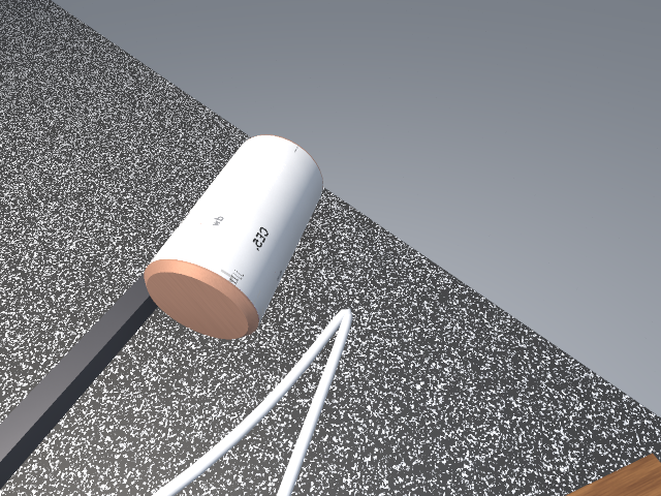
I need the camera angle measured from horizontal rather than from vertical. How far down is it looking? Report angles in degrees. ~48°.
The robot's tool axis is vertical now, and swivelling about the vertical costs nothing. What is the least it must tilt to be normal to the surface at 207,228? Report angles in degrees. ~1°.
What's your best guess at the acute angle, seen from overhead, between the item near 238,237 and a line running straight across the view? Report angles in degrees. ~73°.
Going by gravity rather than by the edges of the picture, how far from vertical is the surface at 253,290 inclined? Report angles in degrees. ~23°.
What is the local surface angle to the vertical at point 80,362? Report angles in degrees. ~89°.
